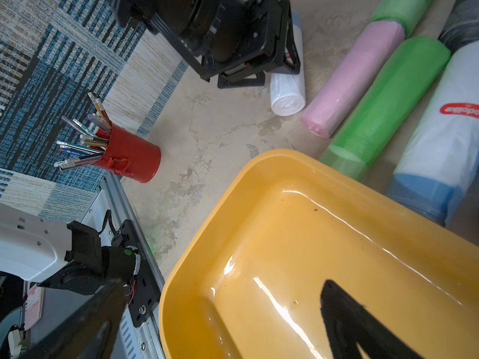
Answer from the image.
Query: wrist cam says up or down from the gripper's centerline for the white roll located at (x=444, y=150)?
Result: up
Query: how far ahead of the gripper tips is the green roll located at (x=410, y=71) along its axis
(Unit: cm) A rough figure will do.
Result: roughly 16cm
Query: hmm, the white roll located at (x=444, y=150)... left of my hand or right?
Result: right
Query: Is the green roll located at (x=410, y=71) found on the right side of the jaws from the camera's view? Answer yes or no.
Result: yes
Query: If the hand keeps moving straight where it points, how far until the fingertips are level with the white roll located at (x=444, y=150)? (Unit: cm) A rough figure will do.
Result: roughly 9cm
